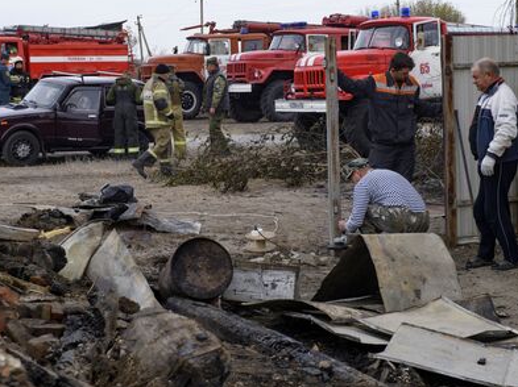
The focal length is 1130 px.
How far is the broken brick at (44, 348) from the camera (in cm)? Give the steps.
Endpoints: (26, 343), (58, 343)
True size ≈ 16.5 cm
Apparent size = 58 - 26 = 32 px
Depth = focal length * true size / apparent size = 1130 * 16.5 / 32 = 582.7 cm
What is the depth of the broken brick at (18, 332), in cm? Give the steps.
Endpoints: (7, 321), (28, 342)
True size ≈ 16.1 cm
Apparent size = sqrt((28 - 7)^2 + (342 - 321)^2) = 30 px
Depth = focal length * true size / apparent size = 1130 * 16.1 / 30 = 606.4 cm
